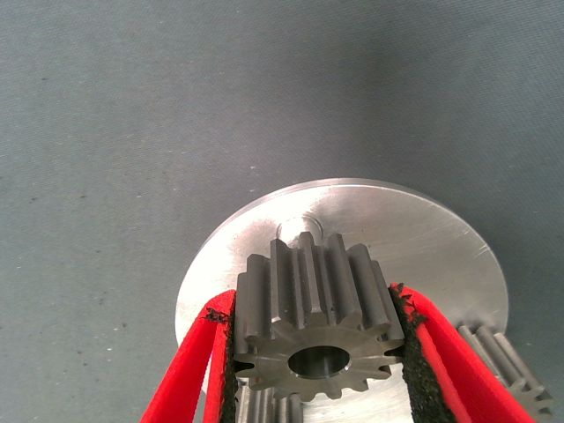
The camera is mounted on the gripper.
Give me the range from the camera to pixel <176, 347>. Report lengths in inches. approx. 6.3in
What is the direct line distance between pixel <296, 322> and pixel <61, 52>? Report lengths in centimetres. approx. 11.6cm
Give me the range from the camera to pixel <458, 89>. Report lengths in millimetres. approx. 116mm
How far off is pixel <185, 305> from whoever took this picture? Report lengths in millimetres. approx. 144mm
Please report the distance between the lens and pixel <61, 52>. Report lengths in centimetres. approx. 11.2cm
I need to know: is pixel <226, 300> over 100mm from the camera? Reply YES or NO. NO
